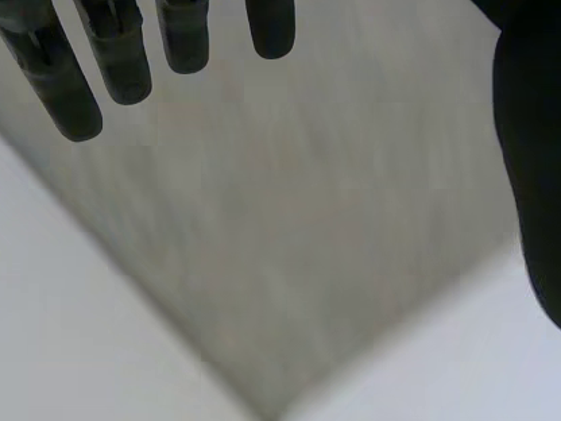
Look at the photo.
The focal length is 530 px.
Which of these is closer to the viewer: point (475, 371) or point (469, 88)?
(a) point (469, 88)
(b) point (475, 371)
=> b
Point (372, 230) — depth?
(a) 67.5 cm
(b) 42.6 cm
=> a
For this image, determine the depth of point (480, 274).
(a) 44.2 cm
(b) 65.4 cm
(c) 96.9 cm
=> b
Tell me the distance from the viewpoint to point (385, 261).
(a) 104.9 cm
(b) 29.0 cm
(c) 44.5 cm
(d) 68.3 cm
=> d
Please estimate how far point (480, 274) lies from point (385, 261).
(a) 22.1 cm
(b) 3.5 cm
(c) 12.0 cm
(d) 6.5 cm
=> c
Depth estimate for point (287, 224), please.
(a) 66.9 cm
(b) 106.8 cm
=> a
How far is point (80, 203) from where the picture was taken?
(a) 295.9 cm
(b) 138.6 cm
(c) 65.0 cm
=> c
